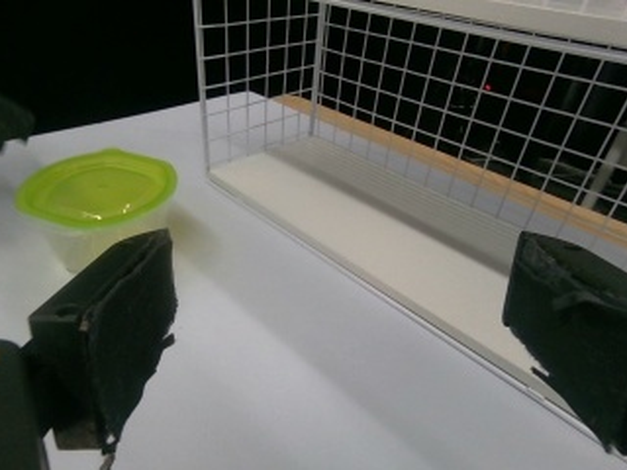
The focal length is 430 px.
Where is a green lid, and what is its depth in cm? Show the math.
Pixel: (100, 188)
Opposite edges: (19, 208), (173, 172)
Size in pixels = sqrt((173 - 19)**2 + (208 - 172)**2) = 158 px
Physical size ~ 10.4 cm
Depth = focal length * physical size / size in pixels = 430 * 10.4 / 158 = 28.3 cm
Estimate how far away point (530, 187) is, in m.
0.47
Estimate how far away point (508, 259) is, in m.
0.34
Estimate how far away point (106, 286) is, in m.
0.07
